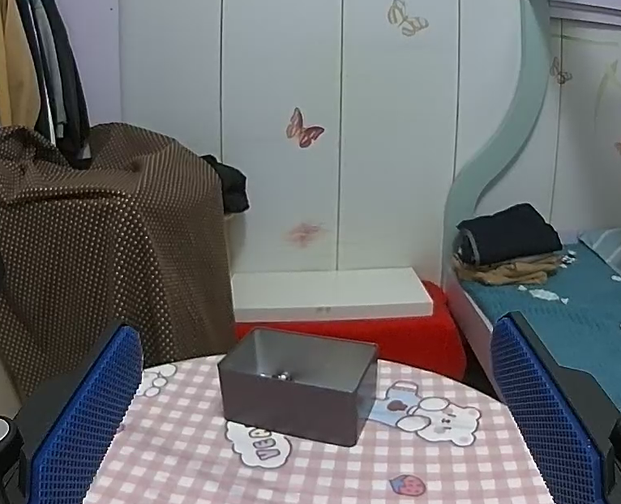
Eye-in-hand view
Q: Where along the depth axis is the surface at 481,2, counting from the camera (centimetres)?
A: about 150.1 cm
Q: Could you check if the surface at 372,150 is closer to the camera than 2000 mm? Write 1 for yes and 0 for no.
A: 1
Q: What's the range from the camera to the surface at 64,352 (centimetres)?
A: about 104.0 cm
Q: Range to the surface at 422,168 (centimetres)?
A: about 169.5 cm
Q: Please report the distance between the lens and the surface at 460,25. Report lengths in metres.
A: about 1.533 m
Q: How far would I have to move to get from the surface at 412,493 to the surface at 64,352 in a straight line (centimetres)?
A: about 91.1 cm
